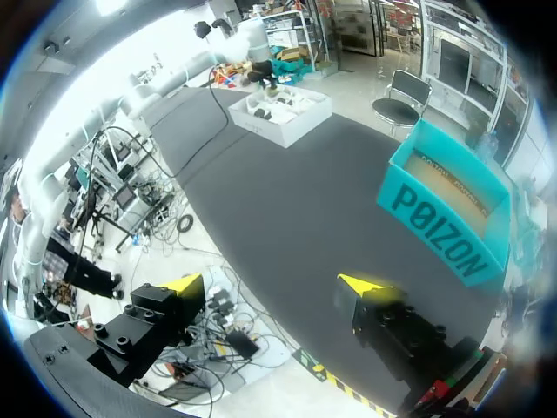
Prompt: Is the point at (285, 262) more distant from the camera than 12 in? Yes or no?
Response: Yes.

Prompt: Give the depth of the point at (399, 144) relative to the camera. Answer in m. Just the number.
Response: 0.531

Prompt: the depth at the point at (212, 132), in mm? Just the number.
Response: 858

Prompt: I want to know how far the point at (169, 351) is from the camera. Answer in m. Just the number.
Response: 0.668

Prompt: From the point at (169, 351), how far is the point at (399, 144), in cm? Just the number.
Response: 146.0

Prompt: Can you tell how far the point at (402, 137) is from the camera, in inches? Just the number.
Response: 56.3

